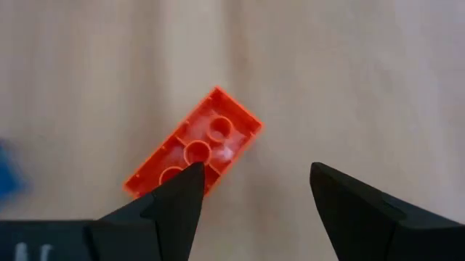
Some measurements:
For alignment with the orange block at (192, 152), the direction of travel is left.
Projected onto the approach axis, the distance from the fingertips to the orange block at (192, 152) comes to 0.9 centimetres.
